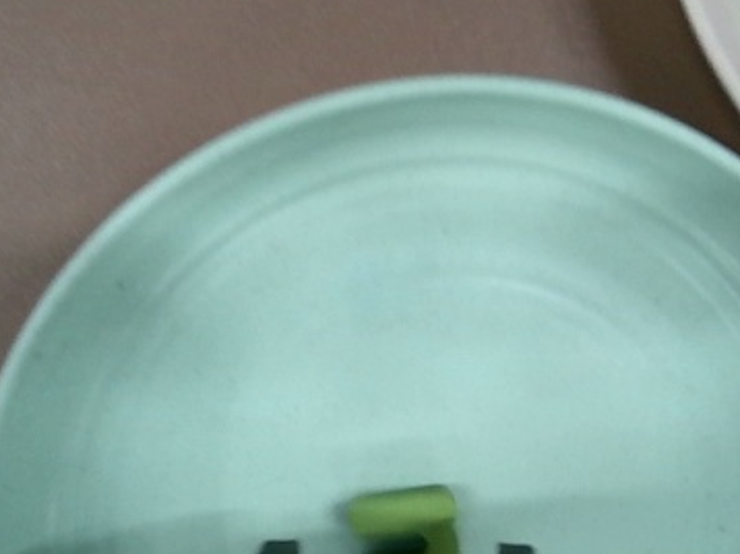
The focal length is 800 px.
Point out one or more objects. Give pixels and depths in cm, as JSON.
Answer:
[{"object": "green plate", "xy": [193, 321], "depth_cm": 17.3}]

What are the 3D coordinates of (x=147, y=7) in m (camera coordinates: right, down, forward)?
(-0.046, -0.057, 0.175)

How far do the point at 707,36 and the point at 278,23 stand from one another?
0.291ft

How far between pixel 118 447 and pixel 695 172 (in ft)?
0.436

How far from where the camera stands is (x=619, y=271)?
17.4 cm

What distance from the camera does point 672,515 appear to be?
181 mm

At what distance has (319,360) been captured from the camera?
178mm

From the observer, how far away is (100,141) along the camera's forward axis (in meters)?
0.178

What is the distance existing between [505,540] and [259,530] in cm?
5.7

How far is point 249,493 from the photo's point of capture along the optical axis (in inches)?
7.08

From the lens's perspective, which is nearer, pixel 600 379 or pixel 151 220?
pixel 151 220

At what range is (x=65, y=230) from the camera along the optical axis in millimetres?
180

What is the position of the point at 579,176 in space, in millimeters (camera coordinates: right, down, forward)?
(44, -21, 165)

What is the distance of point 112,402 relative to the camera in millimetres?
171

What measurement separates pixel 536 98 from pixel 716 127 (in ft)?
0.169

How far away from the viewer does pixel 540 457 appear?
0.181 meters
